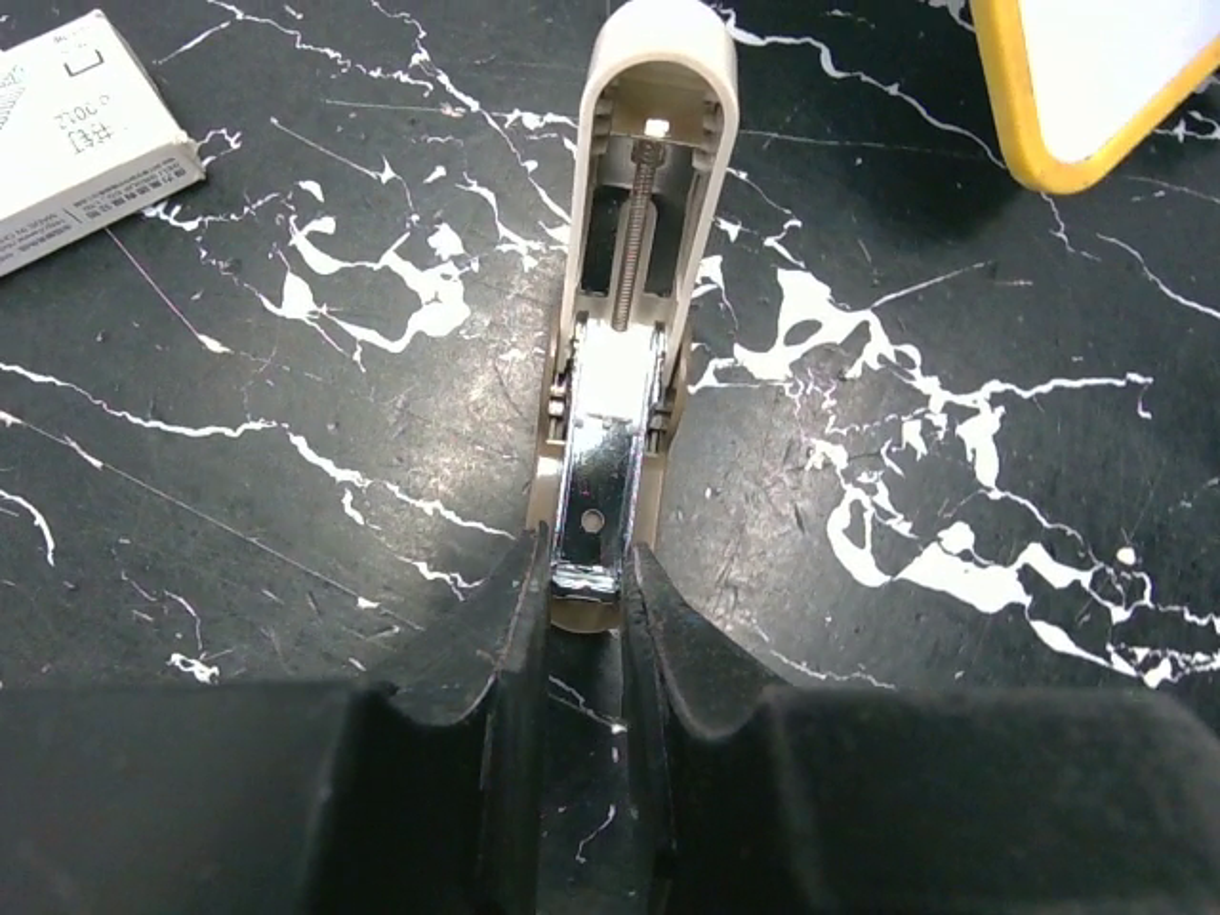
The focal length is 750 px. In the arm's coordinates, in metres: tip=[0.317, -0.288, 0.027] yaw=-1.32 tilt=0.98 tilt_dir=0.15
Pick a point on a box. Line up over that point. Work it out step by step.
Box: pixel (96, 151)
Spot straight below the gripper: (586, 557)
Error right in the picture ~ -0.094 m
Error up in the picture ~ 0.076 m
Picture right, in the arm's axes = (cos(yaw), sin(yaw)) = (cos(-1.32), sin(-1.32)) = (0.248, -0.969)
Picture up, in the arm's axes = (-sin(yaw), cos(yaw)) = (0.969, 0.248)
Move = error right * picture right + error up * picture up = -0.094 * (0.248, -0.969) + 0.076 * (0.969, 0.248) = (0.050, 0.110) m
New position = tip + move = (0.317, -0.288) + (0.050, 0.110) = (0.367, -0.178) m
Length of the move = sqrt(0.050**2 + 0.110**2) = 0.121 m
Lined up already (within 0.02 m)? 0.121 >= 0.02, so no
